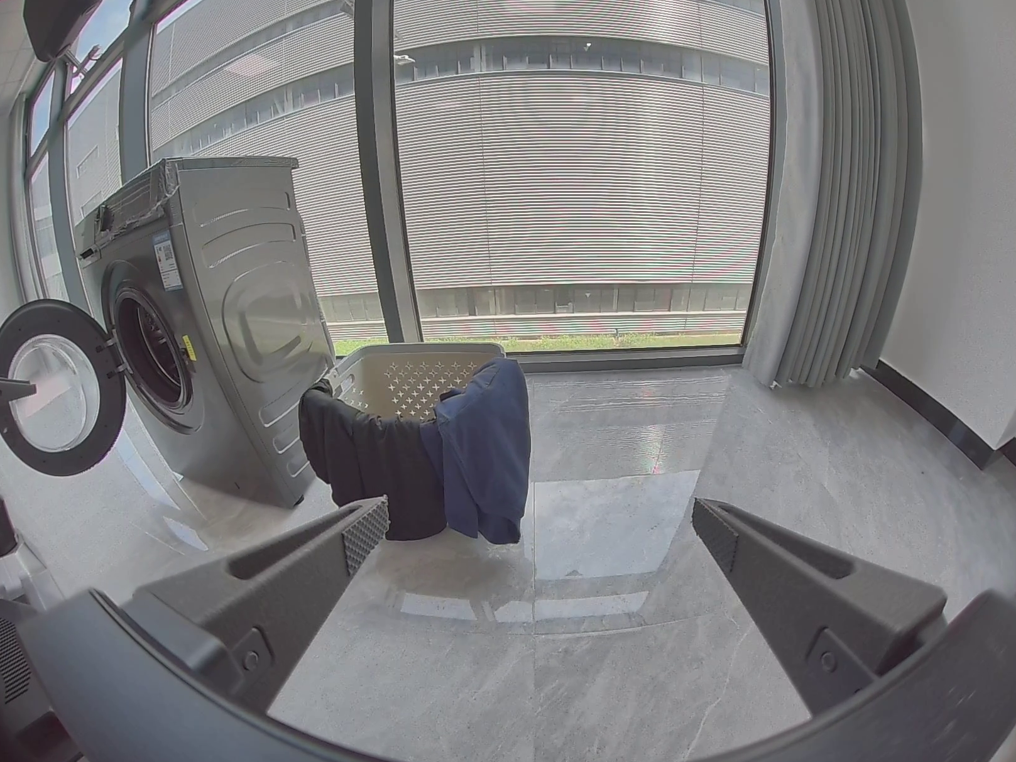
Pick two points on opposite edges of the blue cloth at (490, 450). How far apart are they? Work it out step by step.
Actual size ≈ 18.1 cm
Edge pixels: (427, 454), (530, 449)
Size in pixels = √((530 − 427)² + (454 − 449)²) = 103 px
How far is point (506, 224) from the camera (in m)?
1.153
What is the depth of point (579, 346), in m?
1.374
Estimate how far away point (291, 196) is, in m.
0.691
